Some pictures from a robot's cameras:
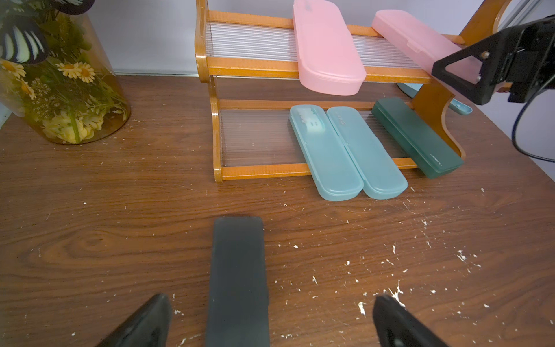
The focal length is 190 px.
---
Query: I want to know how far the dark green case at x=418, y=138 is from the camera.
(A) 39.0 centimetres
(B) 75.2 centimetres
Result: A
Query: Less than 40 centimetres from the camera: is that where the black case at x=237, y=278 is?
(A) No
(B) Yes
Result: B
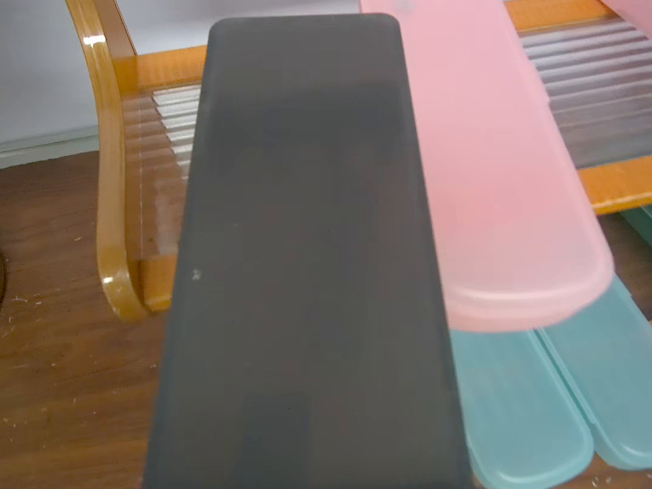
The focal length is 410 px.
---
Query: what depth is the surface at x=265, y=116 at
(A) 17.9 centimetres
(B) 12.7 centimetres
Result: B
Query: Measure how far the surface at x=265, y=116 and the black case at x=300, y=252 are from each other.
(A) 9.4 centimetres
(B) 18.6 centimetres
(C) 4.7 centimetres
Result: C
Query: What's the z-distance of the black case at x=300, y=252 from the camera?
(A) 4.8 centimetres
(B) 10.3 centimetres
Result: B
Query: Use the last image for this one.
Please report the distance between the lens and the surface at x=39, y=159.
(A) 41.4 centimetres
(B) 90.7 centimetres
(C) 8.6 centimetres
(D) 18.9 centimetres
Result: A
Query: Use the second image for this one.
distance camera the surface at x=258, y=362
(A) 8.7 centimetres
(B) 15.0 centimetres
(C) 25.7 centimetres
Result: A
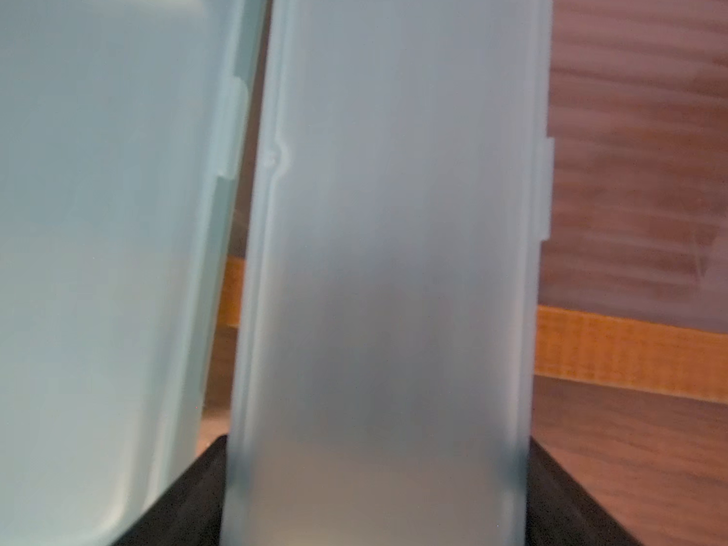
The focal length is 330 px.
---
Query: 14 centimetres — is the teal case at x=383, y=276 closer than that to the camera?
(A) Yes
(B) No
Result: A
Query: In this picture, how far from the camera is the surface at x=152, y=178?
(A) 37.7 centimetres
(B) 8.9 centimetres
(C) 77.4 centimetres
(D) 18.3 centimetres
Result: B
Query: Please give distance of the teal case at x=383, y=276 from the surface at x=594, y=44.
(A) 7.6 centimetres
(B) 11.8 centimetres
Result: B
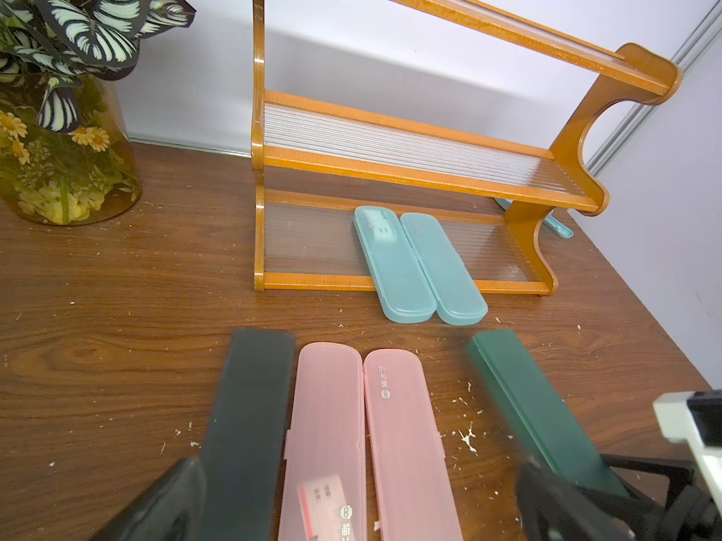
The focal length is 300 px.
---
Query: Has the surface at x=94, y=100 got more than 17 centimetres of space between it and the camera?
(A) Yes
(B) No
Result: A
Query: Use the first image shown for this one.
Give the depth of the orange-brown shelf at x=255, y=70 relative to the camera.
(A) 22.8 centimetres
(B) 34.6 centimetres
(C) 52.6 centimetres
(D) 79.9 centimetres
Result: A
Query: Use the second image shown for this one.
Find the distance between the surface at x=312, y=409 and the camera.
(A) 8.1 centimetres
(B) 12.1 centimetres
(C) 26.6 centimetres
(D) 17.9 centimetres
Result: A
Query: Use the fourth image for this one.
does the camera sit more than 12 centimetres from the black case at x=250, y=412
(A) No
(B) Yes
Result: B
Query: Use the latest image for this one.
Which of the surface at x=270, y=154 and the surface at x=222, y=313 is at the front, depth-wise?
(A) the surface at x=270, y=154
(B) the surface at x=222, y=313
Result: A
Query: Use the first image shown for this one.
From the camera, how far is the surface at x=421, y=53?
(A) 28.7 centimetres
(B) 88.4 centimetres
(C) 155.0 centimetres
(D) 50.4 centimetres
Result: A
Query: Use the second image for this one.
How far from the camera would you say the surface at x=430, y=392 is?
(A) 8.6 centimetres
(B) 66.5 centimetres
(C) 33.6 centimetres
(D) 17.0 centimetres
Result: A
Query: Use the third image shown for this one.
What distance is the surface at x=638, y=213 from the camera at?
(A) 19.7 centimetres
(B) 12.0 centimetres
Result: B
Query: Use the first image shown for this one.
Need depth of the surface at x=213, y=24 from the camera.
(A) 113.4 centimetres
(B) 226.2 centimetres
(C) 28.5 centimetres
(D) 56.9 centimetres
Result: C
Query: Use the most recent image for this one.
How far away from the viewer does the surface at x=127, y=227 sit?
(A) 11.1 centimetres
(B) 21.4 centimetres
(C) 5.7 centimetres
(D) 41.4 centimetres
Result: D
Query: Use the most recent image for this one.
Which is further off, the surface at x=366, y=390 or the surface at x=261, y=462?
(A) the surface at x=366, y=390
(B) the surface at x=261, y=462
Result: A
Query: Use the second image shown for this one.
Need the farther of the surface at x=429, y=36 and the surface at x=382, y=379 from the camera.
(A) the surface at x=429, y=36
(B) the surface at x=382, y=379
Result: A
